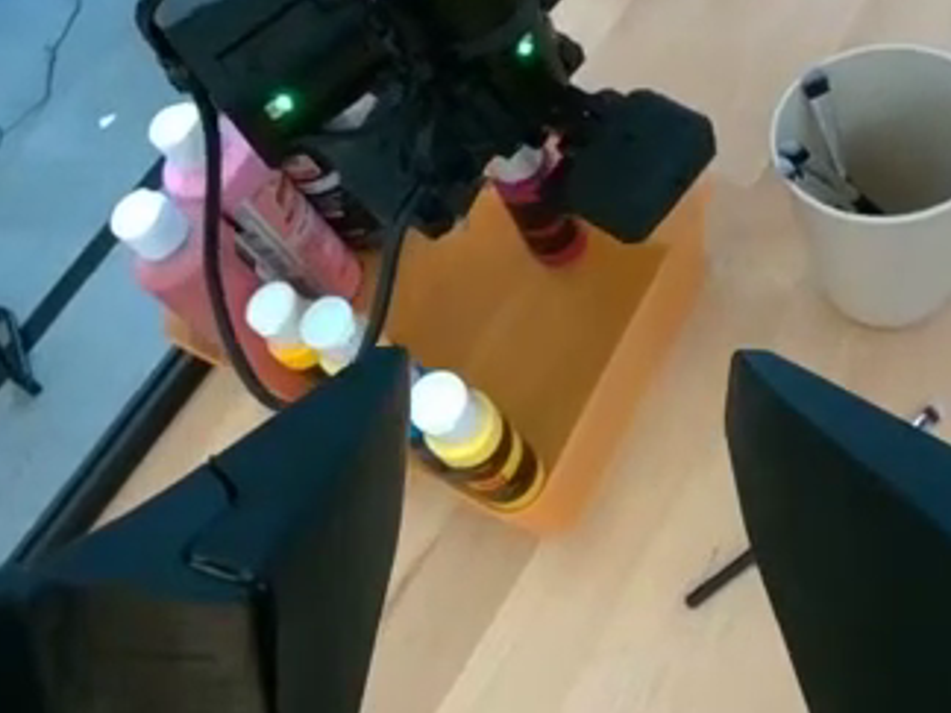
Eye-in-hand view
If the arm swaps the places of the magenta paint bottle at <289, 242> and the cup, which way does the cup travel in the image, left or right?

Left

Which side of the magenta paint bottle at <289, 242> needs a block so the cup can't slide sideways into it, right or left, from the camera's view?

Right

